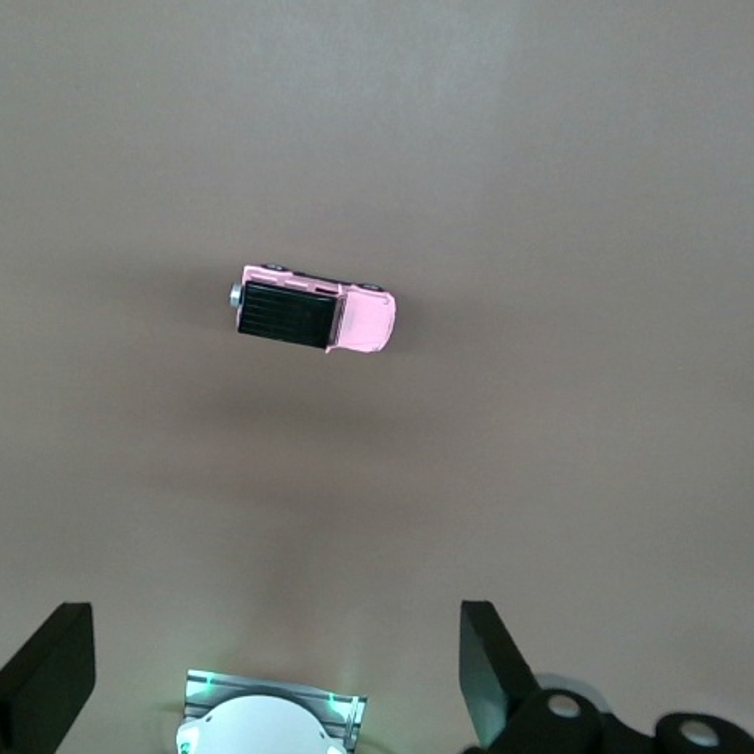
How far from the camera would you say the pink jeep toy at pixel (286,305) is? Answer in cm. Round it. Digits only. 47
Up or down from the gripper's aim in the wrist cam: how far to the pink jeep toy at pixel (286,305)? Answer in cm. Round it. up: 9
